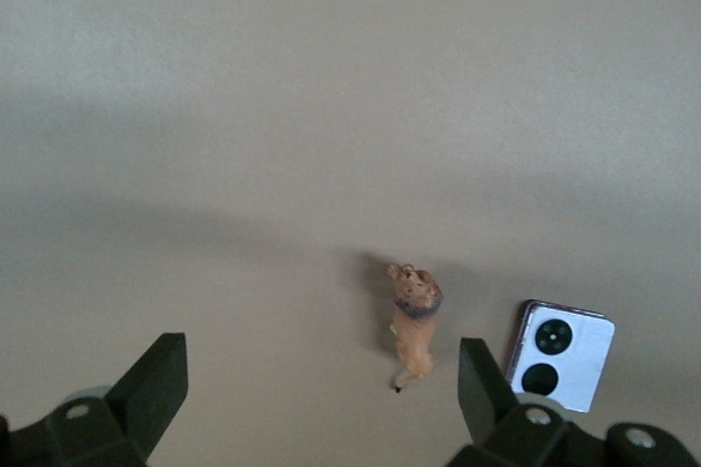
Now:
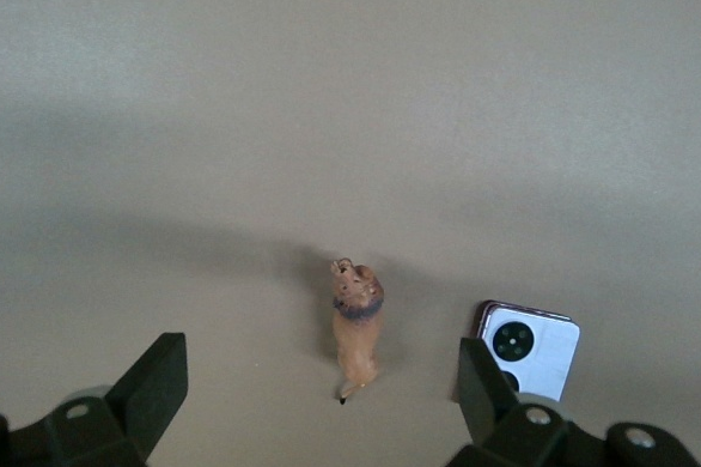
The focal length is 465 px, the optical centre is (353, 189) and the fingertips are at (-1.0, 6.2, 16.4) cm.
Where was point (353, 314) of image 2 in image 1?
[417, 314]
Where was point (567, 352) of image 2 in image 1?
[603, 347]
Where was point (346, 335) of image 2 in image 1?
[407, 332]
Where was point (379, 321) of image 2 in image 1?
[436, 319]
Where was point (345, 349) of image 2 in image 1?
[406, 344]
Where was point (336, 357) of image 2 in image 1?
[394, 351]
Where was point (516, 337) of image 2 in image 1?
[556, 333]
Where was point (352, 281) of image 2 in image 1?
[416, 285]
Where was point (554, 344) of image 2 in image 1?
[591, 339]
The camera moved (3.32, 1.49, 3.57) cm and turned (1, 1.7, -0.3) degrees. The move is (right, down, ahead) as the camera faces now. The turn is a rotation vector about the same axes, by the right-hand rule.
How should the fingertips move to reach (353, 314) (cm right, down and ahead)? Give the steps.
Same point in image 1: (417, 314)
Lens distortion: small
Without the rotation = (417, 314) rotated by (-1, -1.7, 0.3) degrees = (403, 323)
Shift in x = 403 - 353 = 50 px
Pixels from centre = 403 - 353 = 50 px
Depth = (focal length * move right - pixels from centre * move ahead) / shift = (465 * 3.32 - 50 * 3.57) / 50 = (1543.8 - 178.5) / 50 = 1365.3 / 50 = 27.3 cm
Right of the camera = (x - centre x) * depth / focal length = (353 - 353) * 27.3 / 465 = 0.0 cm
Down from the camera = (y - centre y) * depth / focal length = (314 - 189) * 27.3 / 465 = 7.3 cm
From the fingertips = (right, down, depth) - fingertips = (0.0, 7.3, 27.3) - (-1.0, 6.2, 16.4) = (1.0, 1.1, 10.9) cm
Would closing now pinch that exact spot? no
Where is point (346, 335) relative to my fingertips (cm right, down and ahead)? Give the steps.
Same point in image 1: (407, 332)
Lens distortion: small
Without the rotation = (407, 332) rotated by (-1, -1.7, 0.3) degrees = (393, 341)
Shift in x = 393 - 346 = 47 px
Pixels from centre = 393 - 353 = 40 px
Depth = (focal length * move right - pixels from centre * move ahead) / shift = (465 * 3.32 - 40 * 3.57) / 47 = (1543.8 - 142.8) / 47 = 1401 / 47 = 29.8 cm
Right of the camera = (x - centre x) * depth / focal length = (346 - 353) * 29.8 / 465 = -0.4 cm
Down from the camera = (y - centre y) * depth / focal length = (335 - 189) * 29.8 / 465 = 9.4 cm
From the fingertips = (right, down, depth) - fingertips = (-0.4, 9.4, 29.8) - (-1.0, 6.2, 16.4) = (0.6, 3.2, 13.4) cm
Would closing now pinch that exact spot? no
